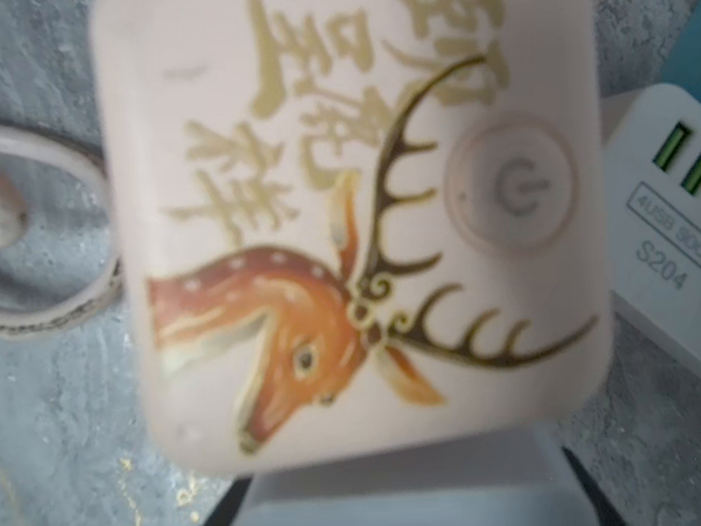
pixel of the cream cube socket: (351,201)
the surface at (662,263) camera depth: 11.8 centimeters
